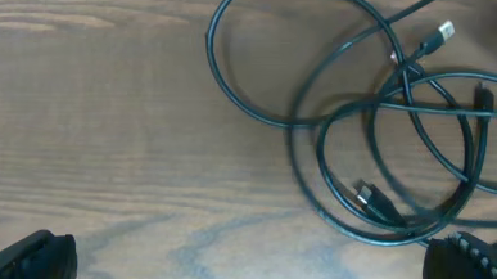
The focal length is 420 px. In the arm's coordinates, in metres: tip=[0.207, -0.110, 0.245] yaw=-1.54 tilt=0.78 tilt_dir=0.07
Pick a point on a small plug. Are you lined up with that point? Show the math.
Small plug: pixel (376, 205)
Spot straight below the gripper: (261, 251)
Error right in the image ≈ 0.094 m
Error up in the image ≈ 0.037 m
Image right, in the arm's axes = (cos(yaw), sin(yaw)) = (cos(-1.54), sin(-1.54)) = (0.031, -1.000)
Image up, in the arm's axes = (-sin(yaw), cos(yaw)) = (1.000, 0.031)
Move = error right × image right + error up × image up = 0.094 × (0.031, -1.000) + 0.037 × (1.000, 0.031) = (0.040, -0.093) m
Target = tip + move = (0.207, -0.110) + (0.040, -0.093) = (0.247, -0.203) m
Distance to move = √(0.040² + (-0.093)²) = 0.101 m
Lined up (within 0.02 m)? 0.101 ≥ 0.02, so no
